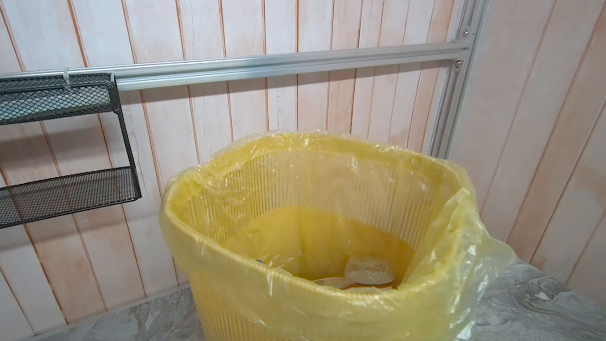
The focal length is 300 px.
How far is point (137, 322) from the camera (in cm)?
51.9
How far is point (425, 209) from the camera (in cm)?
32.7
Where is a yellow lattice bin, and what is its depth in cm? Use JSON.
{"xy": [294, 203], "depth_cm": 43.0}
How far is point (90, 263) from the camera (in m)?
0.519
